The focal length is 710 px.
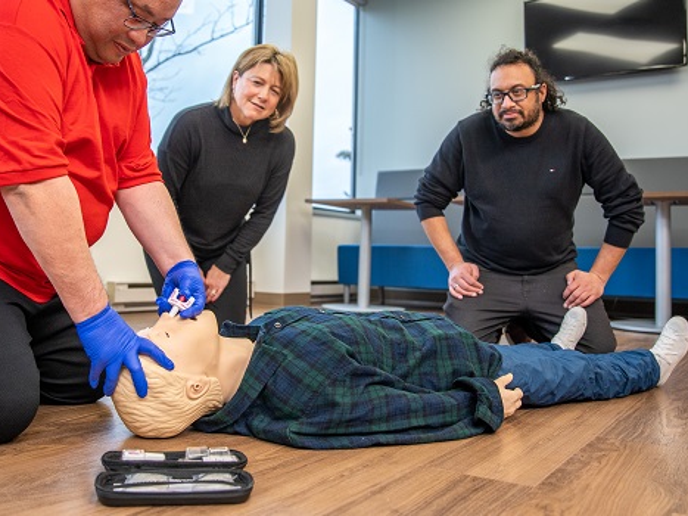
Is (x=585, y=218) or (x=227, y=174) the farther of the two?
(x=585, y=218)

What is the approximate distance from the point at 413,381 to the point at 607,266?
3.88ft

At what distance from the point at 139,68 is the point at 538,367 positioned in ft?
3.70

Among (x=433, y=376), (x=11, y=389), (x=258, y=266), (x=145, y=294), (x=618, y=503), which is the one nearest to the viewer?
(x=618, y=503)

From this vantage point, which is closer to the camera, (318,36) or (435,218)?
(435,218)

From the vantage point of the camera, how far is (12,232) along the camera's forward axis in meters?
1.29

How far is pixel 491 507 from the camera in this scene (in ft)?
3.15

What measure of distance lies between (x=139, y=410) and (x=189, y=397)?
0.09 m

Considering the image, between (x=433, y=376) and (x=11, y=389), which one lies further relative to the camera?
(x=433, y=376)

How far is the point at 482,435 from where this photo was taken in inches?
54.6

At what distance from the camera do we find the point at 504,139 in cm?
239

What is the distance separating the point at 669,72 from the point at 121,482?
204 inches

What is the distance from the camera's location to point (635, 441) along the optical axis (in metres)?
1.37

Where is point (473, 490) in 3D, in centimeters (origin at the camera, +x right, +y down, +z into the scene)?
(19, 33, 104)

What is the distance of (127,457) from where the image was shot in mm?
979

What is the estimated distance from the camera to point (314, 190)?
5.95 meters

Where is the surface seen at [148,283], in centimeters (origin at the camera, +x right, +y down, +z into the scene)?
(-117, 15, 418)

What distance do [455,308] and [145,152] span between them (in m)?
1.20

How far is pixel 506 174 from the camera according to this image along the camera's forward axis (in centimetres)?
236

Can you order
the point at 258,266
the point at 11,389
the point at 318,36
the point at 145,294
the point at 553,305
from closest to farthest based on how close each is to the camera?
the point at 11,389, the point at 553,305, the point at 145,294, the point at 258,266, the point at 318,36

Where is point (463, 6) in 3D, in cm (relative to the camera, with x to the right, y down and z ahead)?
(96, -204, 584)

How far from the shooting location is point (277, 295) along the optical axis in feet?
15.8

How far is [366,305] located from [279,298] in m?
0.61
